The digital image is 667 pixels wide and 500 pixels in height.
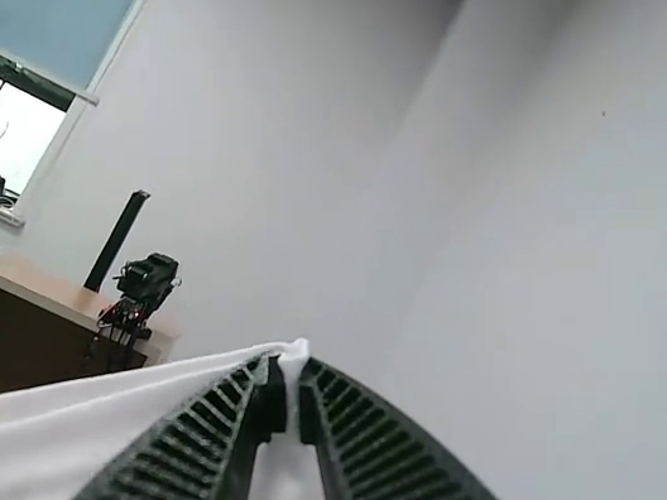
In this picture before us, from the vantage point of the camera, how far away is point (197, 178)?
1923 mm

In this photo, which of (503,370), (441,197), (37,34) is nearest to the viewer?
(503,370)

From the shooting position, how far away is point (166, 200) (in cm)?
189.3

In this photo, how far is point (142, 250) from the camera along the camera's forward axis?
6.077ft

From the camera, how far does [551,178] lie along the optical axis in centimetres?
128.7

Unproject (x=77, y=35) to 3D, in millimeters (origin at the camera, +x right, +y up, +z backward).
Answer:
(-877, 734, -1983)

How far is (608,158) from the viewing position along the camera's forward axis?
113.7 centimetres

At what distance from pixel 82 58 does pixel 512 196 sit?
1.504 metres

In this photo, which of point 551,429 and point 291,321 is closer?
point 551,429

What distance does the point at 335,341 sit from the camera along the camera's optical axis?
183.1 cm

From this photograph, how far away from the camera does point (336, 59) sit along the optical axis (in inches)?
80.55

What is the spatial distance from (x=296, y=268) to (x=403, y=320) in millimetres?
453

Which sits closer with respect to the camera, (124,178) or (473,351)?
(473,351)

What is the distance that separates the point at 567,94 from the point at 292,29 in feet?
3.354

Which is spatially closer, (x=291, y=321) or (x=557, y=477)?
(x=557, y=477)

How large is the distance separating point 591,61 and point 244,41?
3.753ft

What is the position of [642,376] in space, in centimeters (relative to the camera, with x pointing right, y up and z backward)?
(42.1, -17.4, -78.9)

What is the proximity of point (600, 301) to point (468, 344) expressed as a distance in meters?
0.350

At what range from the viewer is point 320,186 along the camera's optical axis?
196.2 centimetres

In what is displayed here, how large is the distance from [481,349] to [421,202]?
70.2cm

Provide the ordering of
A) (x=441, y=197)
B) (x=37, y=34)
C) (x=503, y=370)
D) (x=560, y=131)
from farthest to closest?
(x=37, y=34) > (x=441, y=197) > (x=560, y=131) > (x=503, y=370)

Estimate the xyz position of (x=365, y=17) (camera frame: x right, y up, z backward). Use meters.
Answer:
(0.115, 0.832, -2.078)

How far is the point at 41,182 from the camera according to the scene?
186.0cm
